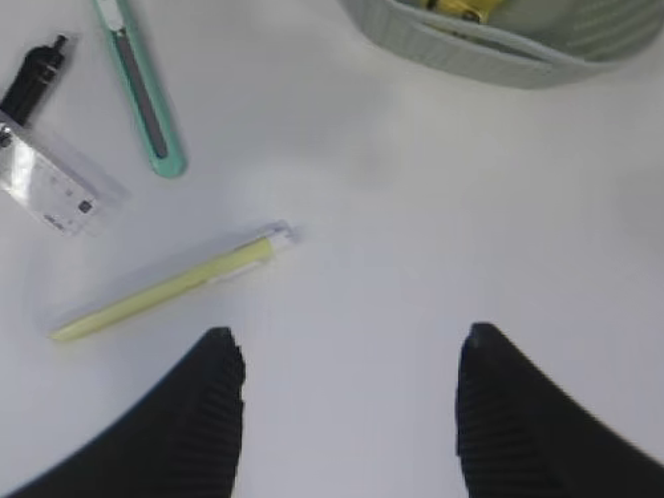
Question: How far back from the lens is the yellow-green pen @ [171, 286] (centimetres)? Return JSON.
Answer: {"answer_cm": 33.2}

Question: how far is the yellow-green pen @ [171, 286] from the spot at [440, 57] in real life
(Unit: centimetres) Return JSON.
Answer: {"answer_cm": 17.5}

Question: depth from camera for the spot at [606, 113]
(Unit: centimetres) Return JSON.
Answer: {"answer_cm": 36.5}

